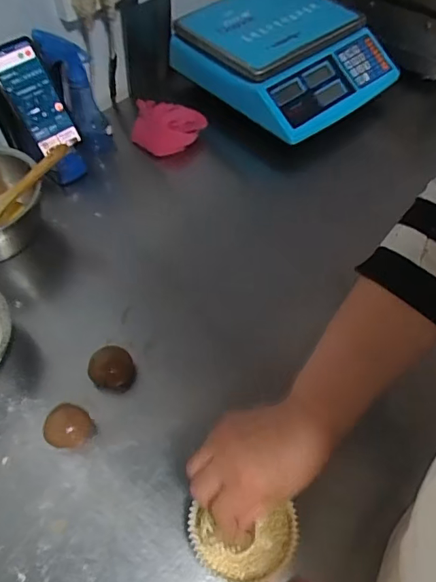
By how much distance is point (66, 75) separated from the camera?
2.253ft

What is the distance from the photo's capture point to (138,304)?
59.2 centimetres

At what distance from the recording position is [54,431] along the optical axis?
0.48 meters

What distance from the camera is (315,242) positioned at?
0.60 metres

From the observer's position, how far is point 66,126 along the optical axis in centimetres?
70.6

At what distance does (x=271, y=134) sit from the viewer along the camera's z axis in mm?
755

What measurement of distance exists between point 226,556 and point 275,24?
78.7 cm

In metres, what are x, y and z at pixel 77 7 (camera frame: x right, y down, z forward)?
(-0.197, -0.398, 0.666)

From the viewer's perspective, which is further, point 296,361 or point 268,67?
point 268,67

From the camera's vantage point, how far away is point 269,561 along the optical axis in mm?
412

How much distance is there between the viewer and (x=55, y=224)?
677 mm

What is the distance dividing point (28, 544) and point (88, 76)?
0.62 metres

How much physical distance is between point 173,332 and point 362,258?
0.26 m

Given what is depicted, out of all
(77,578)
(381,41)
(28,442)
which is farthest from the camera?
(381,41)

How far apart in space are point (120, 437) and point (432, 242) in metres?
0.36

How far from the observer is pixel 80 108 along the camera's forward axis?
28.72 inches

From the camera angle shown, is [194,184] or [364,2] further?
[364,2]

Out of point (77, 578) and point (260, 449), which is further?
point (77, 578)

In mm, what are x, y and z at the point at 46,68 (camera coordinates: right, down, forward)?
(-247, -319, 677)

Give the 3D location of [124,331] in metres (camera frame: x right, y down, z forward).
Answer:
(-0.115, 0.051, 0.569)

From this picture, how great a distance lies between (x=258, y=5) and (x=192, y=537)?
81.5cm

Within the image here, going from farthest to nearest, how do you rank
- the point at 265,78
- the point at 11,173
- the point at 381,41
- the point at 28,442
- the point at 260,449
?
the point at 381,41 > the point at 265,78 > the point at 11,173 > the point at 28,442 > the point at 260,449

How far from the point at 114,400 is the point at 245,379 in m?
0.15
